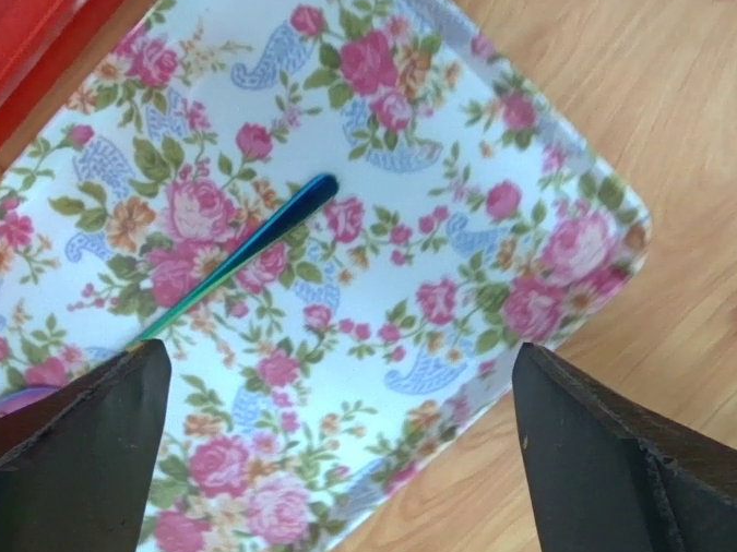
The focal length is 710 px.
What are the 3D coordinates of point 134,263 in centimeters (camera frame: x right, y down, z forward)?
(-10.4, -0.6, 31.1)

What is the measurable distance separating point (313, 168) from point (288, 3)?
0.07 meters

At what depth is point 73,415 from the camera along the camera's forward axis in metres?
0.10

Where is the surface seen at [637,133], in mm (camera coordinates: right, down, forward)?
(111, -59, 296)

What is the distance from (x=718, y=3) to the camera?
0.29m

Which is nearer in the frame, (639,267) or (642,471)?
(642,471)

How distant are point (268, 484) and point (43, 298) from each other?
13.3 cm

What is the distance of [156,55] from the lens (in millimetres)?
295

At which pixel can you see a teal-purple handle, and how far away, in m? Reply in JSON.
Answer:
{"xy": [240, 254], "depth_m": 0.305}

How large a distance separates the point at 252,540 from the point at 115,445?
0.24 m

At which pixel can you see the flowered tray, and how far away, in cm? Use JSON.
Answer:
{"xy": [456, 287], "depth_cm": 30.6}

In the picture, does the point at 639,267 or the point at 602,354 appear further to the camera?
the point at 602,354

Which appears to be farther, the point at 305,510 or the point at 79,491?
the point at 305,510

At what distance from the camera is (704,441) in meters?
0.10

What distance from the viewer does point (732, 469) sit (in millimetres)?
89

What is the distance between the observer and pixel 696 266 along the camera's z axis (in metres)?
0.30

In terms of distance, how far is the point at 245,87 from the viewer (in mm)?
297

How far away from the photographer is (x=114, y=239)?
1.015ft

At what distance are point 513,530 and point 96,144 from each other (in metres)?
0.26
